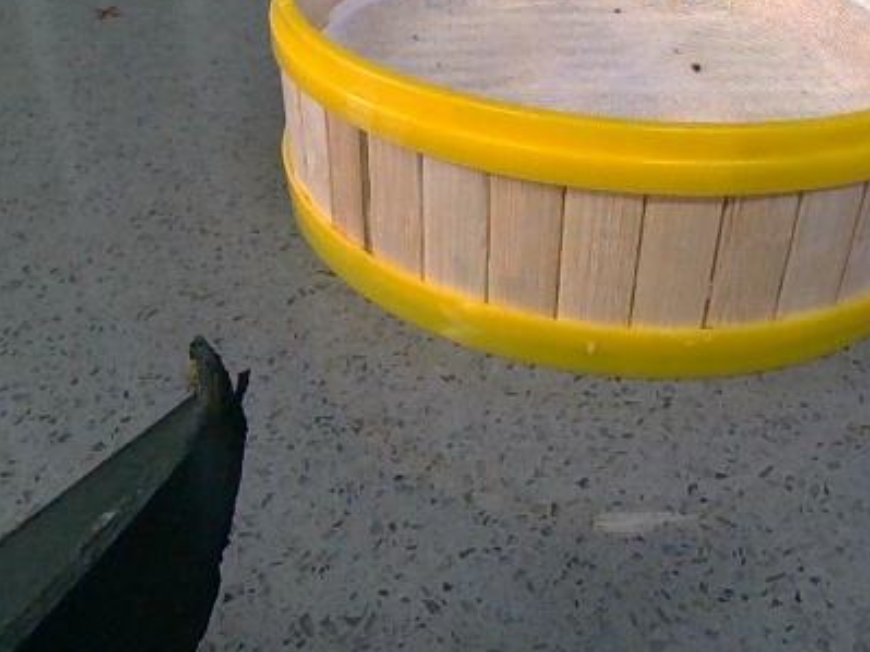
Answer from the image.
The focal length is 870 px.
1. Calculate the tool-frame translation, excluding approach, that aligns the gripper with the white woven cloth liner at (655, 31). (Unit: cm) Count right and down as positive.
[+4.5, +3.4]
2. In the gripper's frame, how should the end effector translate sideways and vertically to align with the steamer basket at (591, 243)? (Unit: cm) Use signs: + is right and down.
[+0.7, +3.0]
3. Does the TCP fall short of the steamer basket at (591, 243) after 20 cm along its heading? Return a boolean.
False
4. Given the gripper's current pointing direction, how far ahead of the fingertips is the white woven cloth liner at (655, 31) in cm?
25.7
